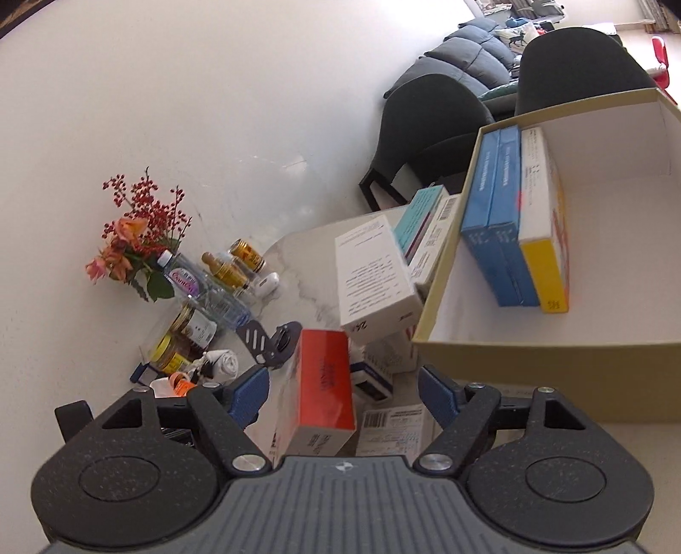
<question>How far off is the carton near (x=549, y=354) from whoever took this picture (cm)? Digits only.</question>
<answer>13</answer>
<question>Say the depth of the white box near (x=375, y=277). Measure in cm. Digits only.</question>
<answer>26</answer>
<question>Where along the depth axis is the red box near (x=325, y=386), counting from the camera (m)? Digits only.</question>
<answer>0.24</answer>
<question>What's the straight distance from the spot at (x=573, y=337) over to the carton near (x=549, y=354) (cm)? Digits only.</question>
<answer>13</answer>
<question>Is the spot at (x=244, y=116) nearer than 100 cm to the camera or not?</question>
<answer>Yes.</answer>
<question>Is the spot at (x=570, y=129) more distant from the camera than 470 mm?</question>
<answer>No.</answer>
